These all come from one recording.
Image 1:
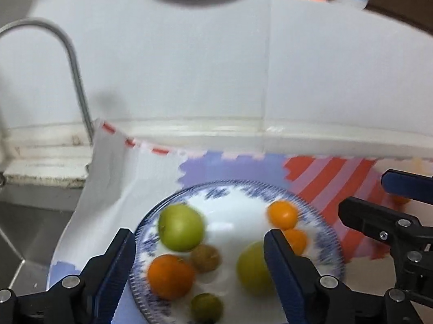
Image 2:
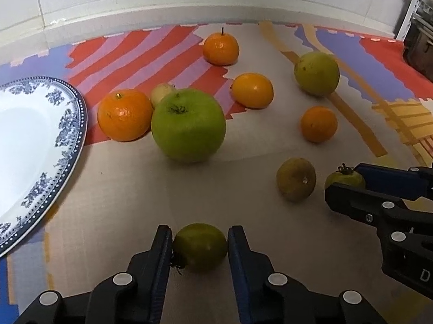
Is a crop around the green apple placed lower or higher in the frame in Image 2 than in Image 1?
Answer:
higher
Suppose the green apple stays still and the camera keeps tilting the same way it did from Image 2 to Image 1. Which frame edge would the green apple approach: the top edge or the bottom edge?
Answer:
the bottom edge
